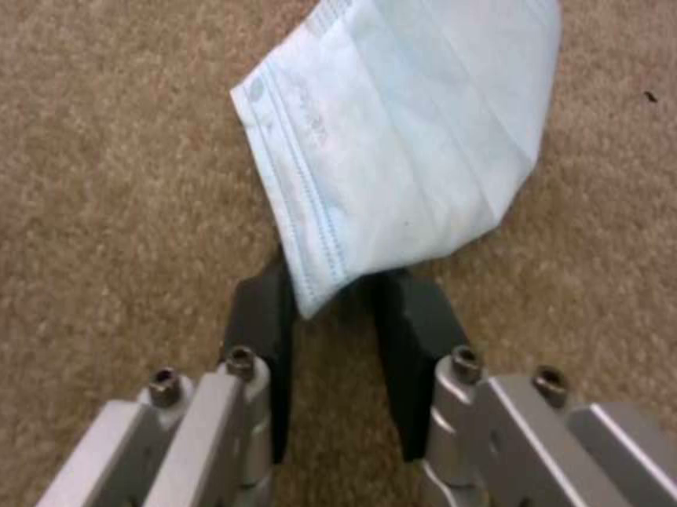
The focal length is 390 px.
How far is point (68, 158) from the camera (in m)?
0.139
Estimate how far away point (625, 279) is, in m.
0.136
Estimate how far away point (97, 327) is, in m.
0.116
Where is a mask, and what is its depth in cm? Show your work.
Location: (411, 150)
Edge pixels: (260, 176), (552, 83)
Size in pixels = √((552 - 260)² + (176 - 83)²) = 306 px
Actual size ≈ 9.8 cm
Distance from the camera = focal length · actual size / size in pixels = 390 · 9.8 / 306 = 12.5 cm
